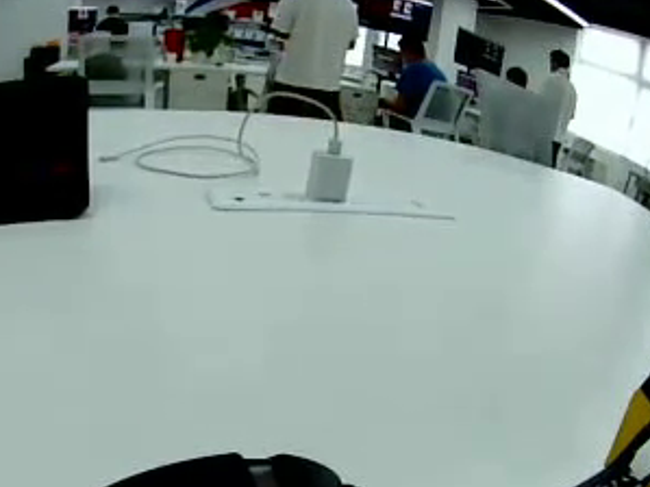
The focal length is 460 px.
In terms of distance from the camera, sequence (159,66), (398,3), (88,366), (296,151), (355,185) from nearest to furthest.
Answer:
(88,366)
(355,185)
(296,151)
(159,66)
(398,3)

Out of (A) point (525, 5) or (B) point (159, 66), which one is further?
(A) point (525, 5)

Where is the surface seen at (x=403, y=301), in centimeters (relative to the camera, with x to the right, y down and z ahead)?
(5.8, 4.1, 33.6)

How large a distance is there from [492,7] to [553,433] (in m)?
7.61

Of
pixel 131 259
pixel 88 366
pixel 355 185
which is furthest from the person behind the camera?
pixel 355 185

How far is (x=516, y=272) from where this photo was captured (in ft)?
1.47

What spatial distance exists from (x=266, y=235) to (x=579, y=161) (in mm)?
5813

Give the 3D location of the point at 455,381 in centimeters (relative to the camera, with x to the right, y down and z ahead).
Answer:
(8.0, 7.9, 26.0)

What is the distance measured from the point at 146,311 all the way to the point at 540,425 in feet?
0.81

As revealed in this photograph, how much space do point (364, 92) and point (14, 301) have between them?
12.042ft

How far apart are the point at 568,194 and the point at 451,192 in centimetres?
52.4

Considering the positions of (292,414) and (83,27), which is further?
(83,27)

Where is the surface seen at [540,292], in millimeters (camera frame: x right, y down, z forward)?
(213, 40, 417)

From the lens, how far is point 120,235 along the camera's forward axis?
34.4cm

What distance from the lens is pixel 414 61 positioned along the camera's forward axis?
337.8 centimetres

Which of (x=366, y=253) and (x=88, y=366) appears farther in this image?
(x=366, y=253)

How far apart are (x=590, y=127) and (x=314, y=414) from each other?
255.68 inches

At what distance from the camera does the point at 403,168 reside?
75.9 centimetres

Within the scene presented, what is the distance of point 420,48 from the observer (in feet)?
11.32

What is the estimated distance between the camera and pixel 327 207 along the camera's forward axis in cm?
48.6

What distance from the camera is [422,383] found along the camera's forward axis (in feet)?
0.82

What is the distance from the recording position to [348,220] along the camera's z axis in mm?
472

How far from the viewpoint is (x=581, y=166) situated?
16.812ft
